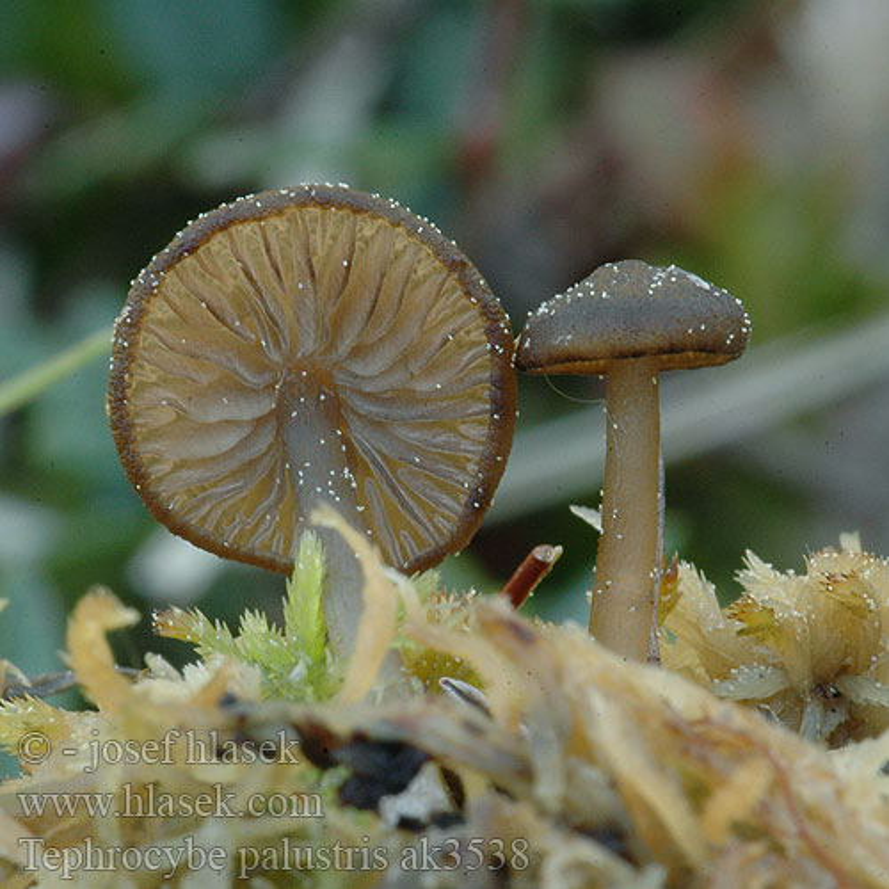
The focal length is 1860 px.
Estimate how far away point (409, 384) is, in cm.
8.9
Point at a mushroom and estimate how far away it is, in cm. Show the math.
Location: (315, 384)
Opposite edges: (130, 296), (500, 473)
Size in pixels = √((500 − 130)² + (473 − 296)²) = 410 px
Real size ≈ 1.9 cm
Distance = focal length × real size ÷ size in pixels = 1860 × 1.9 ÷ 410 = 8.6 cm
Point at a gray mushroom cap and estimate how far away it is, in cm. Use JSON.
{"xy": [633, 322], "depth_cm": 7.8}
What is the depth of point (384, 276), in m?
0.085
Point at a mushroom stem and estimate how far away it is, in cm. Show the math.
Location: (628, 511)
Opposite edges: (624, 656), (639, 358)
Size in pixels = √((639 − 624)² + (656 − 358)²) = 298 px
Real size ≈ 1.3 cm
Distance = focal length × real size ÷ size in pixels = 1860 × 1.3 ÷ 298 = 8.1 cm
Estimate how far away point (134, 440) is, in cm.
8.3
